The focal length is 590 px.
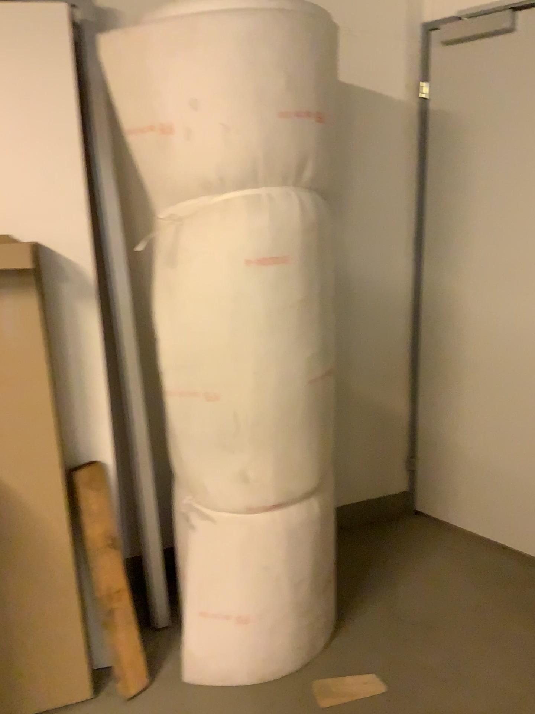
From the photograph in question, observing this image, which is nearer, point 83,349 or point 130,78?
point 130,78

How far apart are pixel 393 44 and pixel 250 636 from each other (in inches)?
87.0

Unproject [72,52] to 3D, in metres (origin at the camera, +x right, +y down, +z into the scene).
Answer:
(-0.60, -0.91, 1.83)

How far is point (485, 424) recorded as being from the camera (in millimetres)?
2461

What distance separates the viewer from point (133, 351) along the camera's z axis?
7.32 ft

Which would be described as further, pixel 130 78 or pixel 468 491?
pixel 468 491

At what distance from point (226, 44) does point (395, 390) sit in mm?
1738

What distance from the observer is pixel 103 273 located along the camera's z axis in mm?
2039

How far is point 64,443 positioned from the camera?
1850 millimetres

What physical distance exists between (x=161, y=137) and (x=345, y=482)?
1811mm

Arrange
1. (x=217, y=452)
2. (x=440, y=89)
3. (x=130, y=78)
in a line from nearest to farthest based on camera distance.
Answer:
1. (x=130, y=78)
2. (x=217, y=452)
3. (x=440, y=89)

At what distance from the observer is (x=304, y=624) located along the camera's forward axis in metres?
1.98

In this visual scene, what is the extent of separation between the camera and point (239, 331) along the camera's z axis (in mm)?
1627

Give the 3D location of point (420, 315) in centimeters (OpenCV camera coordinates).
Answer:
(67, -15, 258)

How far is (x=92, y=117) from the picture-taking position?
1.86 metres

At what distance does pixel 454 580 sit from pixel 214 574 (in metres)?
1.07

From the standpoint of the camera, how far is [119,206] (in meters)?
1.97

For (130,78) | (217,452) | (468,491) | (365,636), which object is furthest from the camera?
(468,491)

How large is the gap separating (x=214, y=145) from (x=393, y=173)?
1.19 m

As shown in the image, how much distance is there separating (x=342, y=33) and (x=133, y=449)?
1729 mm

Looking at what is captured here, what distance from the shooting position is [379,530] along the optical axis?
8.98 ft

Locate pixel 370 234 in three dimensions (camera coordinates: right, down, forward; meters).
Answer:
(0.44, -0.48, 2.49)

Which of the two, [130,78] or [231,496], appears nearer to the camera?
[130,78]
